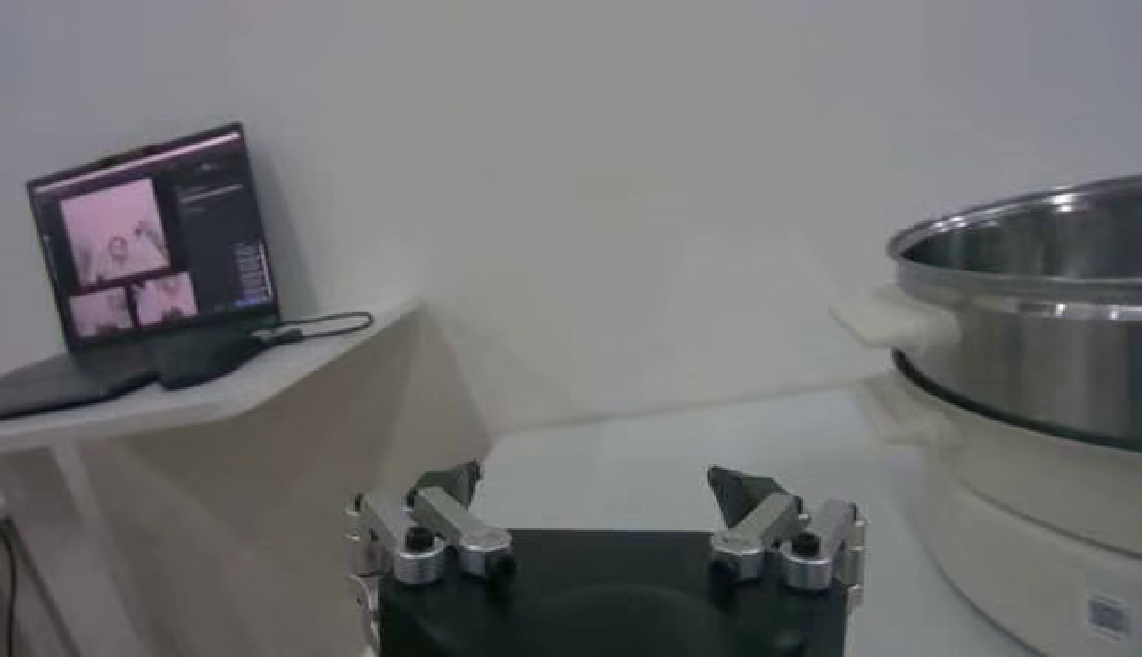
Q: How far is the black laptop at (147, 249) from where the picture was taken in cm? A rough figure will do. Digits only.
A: 79
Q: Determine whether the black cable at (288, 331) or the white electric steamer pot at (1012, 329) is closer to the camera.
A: white electric steamer pot
